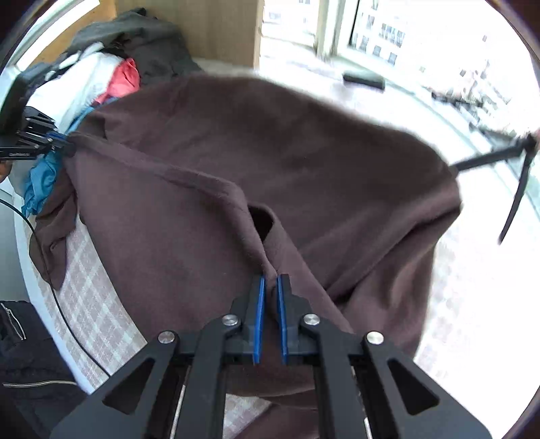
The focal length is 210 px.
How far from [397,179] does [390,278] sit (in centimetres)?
8.5

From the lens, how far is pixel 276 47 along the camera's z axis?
309 mm

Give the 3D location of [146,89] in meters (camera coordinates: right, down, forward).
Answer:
(-0.136, -0.150, 0.163)

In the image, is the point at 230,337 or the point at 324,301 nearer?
the point at 230,337

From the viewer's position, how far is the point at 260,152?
0.172m

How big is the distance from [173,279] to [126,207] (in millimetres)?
72

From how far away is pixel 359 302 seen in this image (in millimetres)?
134

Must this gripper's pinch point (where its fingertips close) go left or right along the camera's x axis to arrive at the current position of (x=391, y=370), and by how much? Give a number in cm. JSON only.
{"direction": "right", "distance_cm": 4.2}

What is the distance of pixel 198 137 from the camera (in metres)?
0.175

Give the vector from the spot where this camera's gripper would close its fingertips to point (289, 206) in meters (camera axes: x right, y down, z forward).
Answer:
(0.014, -0.051, 0.027)

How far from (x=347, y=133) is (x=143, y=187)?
0.181m

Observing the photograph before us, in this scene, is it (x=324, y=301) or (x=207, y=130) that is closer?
(x=324, y=301)

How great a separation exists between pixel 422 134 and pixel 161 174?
0.364m

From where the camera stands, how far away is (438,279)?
187 mm

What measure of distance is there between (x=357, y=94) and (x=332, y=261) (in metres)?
0.289

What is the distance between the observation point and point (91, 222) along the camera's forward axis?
12.7 centimetres

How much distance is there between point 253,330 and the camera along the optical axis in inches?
2.85

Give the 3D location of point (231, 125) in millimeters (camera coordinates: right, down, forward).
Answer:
(-36, -93, 177)

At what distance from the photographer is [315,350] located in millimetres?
64

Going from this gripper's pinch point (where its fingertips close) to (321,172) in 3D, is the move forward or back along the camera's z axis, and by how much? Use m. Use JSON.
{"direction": "forward", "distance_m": 0.036}

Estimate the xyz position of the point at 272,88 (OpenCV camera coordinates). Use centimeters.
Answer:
(0.2, -13.2, 17.1)

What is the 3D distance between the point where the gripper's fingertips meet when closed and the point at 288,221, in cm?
4.6

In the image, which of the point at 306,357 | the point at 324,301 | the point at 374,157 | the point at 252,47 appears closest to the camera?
the point at 306,357

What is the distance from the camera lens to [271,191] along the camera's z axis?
16.1 centimetres

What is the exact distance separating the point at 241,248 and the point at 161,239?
0.059 m

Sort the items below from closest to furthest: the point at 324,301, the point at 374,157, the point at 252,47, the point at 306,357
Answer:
the point at 306,357, the point at 324,301, the point at 374,157, the point at 252,47

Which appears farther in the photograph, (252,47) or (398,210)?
(252,47)
